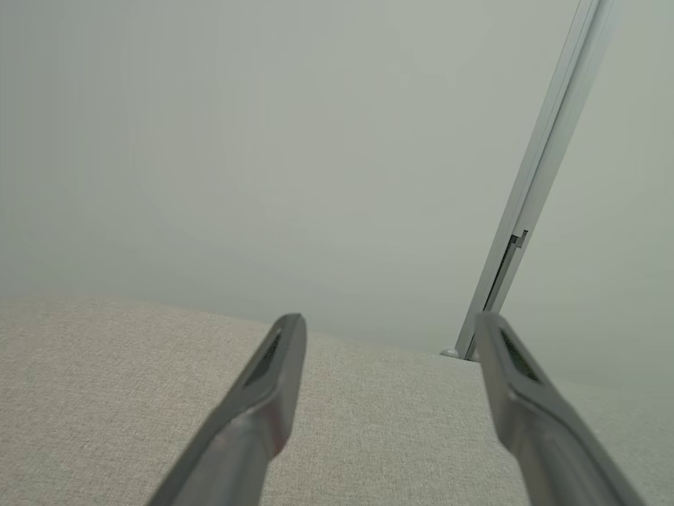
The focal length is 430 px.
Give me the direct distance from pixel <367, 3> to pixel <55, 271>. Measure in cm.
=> The straight-line distance between pixel <367, 3> and pixel <55, 271> is 66.3 cm.
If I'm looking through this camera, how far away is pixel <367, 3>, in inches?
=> The distance between the lens and pixel <367, 3> is 24.5 in.
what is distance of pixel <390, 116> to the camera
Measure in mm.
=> Along the camera's viewing axis, pixel <390, 116> is 671 mm out.
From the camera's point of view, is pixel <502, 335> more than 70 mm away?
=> Yes
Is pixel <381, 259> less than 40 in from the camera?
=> Yes
